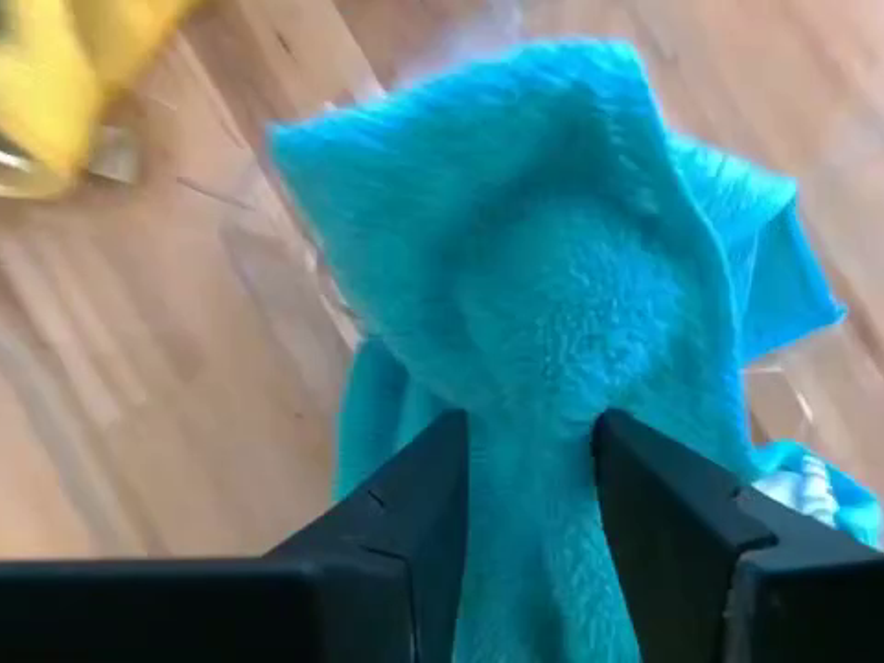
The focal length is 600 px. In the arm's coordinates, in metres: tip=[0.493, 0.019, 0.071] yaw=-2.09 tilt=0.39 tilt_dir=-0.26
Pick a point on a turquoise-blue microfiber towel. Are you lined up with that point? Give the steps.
Turquoise-blue microfiber towel: pixel (527, 332)
Spot straight below the gripper: (538, 435)
Error right in the picture: about -0.002 m
Error up in the picture: about 0.020 m
Picture right, in the arm's axes = (cos(yaw), sin(yaw)) = (cos(-2.09), sin(-2.09)) = (-0.496, -0.868)
Picture up, in the arm's axes = (-sin(yaw), cos(yaw)) = (0.868, -0.496)
Move = error right * picture right + error up * picture up = -0.002 * (-0.496, -0.868) + 0.020 * (0.868, -0.496) = (0.018, -0.008) m
Target = tip + move = (0.493, 0.019) + (0.018, -0.008) = (0.511, 0.011) m
Length of the move = sqrt(0.018^2 + (-0.008)^2) = 0.01970 m
Lined up (within 0.02 m)? 0.01970 < 0.02, so yes
